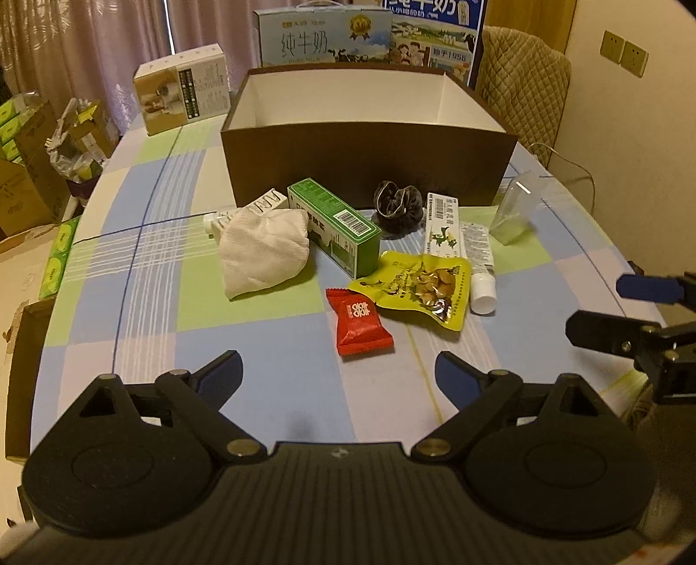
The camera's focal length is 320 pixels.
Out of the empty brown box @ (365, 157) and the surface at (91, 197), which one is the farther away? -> the surface at (91, 197)
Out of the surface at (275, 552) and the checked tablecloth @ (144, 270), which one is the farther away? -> the checked tablecloth @ (144, 270)
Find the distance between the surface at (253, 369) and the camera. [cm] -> about 26.7 cm
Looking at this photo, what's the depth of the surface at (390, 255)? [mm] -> about 344 mm
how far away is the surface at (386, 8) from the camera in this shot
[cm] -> about 50.4 cm
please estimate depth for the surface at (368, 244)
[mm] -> about 295 mm
